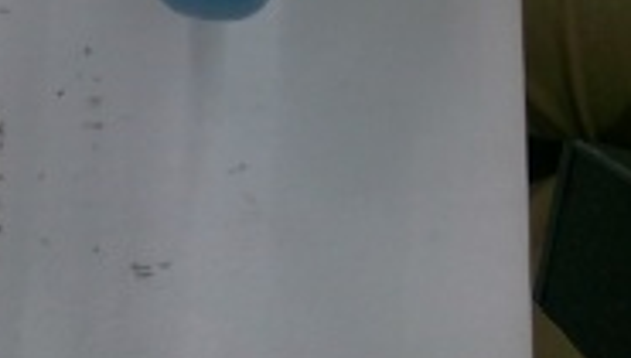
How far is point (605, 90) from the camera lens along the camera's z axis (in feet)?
1.563

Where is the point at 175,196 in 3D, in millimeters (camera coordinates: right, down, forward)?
(-59, 7, 304)

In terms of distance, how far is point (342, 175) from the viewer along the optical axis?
31.7cm

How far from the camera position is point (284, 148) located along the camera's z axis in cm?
31.3

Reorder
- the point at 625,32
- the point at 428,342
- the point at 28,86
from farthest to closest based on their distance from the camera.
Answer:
the point at 625,32 → the point at 428,342 → the point at 28,86

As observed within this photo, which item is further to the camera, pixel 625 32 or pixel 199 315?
pixel 625 32

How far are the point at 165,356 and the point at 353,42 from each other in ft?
0.502

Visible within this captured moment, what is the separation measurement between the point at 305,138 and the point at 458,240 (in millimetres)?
75

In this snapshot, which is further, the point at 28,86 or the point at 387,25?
the point at 387,25

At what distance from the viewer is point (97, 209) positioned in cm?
29.8

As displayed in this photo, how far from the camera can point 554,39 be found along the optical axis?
0.466 m

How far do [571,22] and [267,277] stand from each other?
10.20 inches

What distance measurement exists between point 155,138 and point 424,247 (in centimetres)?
12.0

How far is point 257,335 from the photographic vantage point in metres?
0.307

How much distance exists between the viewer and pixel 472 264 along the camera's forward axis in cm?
32.4

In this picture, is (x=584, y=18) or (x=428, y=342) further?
(x=584, y=18)

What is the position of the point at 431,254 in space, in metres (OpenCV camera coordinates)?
(0.045, 0.031, 0.321)

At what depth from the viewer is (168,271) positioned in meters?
0.302

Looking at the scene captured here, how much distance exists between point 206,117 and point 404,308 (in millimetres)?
113

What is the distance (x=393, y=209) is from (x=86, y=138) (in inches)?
5.17

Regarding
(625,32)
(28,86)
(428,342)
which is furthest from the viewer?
(625,32)

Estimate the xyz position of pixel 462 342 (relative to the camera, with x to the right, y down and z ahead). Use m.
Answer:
(0.057, 0.066, 0.321)

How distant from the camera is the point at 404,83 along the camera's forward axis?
0.323m
